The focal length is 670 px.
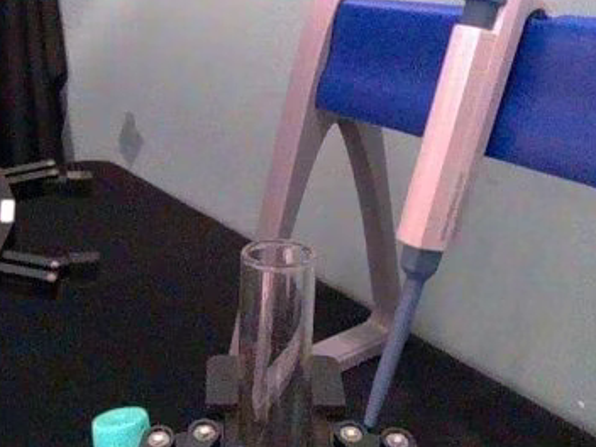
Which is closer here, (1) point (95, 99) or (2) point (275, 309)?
(2) point (275, 309)

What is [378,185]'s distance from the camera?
1.518 ft

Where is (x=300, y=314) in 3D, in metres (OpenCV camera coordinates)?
(0.000, 0.019, 0.144)

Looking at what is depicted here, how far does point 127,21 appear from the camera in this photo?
0.795m

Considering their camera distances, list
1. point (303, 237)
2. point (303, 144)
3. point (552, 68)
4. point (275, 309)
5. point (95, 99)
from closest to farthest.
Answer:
point (275, 309) < point (552, 68) < point (303, 144) < point (303, 237) < point (95, 99)

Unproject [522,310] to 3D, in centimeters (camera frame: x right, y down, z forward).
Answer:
(15.2, 5.8, 47.4)

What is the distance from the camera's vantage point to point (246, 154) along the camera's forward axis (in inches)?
26.90

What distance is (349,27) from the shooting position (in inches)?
14.94

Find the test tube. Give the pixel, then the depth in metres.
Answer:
(276, 317), 0.142 metres

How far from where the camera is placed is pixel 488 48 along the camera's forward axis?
287 millimetres

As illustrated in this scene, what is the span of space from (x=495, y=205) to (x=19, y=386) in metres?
0.353

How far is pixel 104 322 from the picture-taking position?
0.545 m

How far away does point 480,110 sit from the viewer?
0.295 metres

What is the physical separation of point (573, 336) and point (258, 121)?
34.3cm

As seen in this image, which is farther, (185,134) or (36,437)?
(185,134)

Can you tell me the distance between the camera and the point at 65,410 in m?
0.444

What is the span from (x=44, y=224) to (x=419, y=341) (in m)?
0.428

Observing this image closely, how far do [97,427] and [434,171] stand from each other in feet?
0.575
